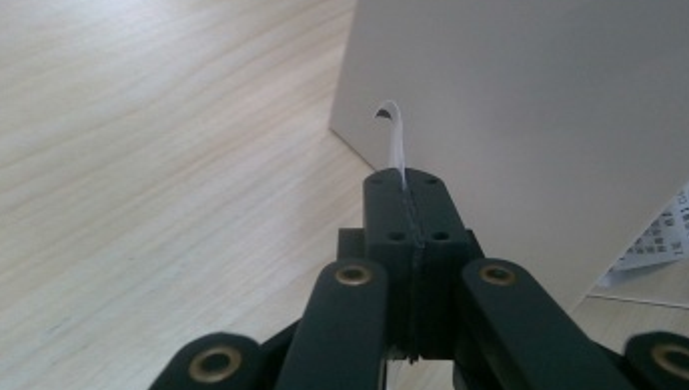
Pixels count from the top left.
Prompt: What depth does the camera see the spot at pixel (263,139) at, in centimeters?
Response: 18.9cm

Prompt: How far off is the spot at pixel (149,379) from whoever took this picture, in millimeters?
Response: 139mm

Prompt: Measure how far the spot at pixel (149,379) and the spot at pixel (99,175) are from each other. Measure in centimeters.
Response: 7.8cm

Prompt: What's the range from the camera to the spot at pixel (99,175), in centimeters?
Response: 16.7cm

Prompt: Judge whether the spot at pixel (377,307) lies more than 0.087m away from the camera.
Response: no

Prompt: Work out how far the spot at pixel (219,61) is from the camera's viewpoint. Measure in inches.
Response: 8.1in

